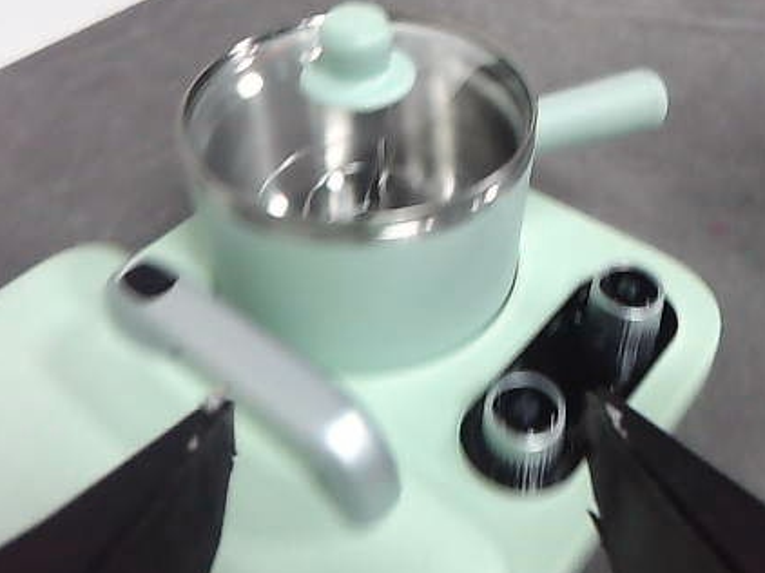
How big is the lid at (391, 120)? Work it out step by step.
Actual span ≈ 15.5 cm
Edges: (184, 113), (533, 125)
Apparent span = √((533 - 184)² + (125 - 113)²) = 349 px
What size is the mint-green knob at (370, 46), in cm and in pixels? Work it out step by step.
Actual span ≈ 4.3 cm
Edges: (347, 106), (384, 11)
Apparent span = √((384 - 347)² + (106 - 11)²) = 102 px
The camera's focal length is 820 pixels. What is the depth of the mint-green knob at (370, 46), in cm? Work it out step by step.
Distance = focal length · actual span / apparent span = 820 · 4.3 / 102 = 34.6 cm
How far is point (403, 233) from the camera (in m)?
0.32
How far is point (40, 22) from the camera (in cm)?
67.5
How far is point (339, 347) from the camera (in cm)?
35.6
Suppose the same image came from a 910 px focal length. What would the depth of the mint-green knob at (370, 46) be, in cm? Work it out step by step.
Distance = focal length · actual span / apparent span = 910 · 4.3 / 102 = 38.4 cm
